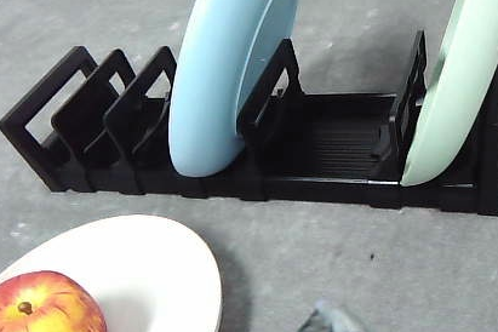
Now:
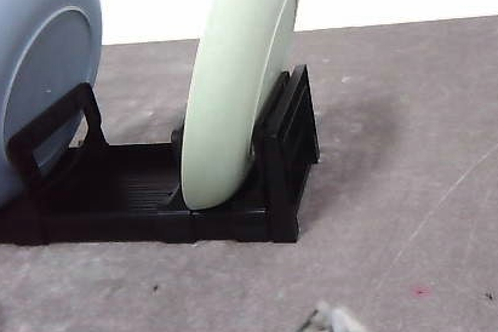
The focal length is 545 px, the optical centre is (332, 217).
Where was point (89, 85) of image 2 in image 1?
[289, 40]
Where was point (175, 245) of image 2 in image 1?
[381, 210]
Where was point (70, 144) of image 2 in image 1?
[272, 93]
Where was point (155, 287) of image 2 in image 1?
[372, 256]
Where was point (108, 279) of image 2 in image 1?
[328, 243]
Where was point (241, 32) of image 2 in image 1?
[486, 41]
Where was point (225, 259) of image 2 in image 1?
[433, 231]
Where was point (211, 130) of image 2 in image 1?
[444, 135]
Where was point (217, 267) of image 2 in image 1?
[426, 239]
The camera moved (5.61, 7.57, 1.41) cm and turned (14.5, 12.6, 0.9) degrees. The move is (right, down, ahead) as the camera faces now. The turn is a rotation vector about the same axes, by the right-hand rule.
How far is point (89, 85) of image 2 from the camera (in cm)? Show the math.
Match in image 1: (289, 40)
Lens distortion: small
With the camera's turn undone = (289, 40) rotated by (-14.5, -12.6, -0.9) degrees = (167, 182)
Shift in y = 182 - 85 = 97 px
Pixels from centre = 182 - 217 = -35 px
Depth = (focal length * move down - pixels from centre * move ahead) / shift = (545 * 7.57 - (-35) * 1.41) / 97 = (4125.65 - (-49.35)) / 97 = 4175 / 97 = 43.0 cm
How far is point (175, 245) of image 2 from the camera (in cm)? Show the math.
Match in image 1: (381, 210)
Lens distortion: small
With the camera's turn undone = (381, 210) rotated by (-14.5, -12.6, -0.9) degrees = (261, 352)
Shift in y = 352 - 245 = 107 px
Pixels from centre = 352 - 217 = 135 px
Depth = (focal length * move down - pixels from centre * move ahead) / shift = (545 * 7.57 - 135 * 1.41) / 107 = (4125.65 - 190.35) / 107 = 3935.3 / 107 = 36.8 cm
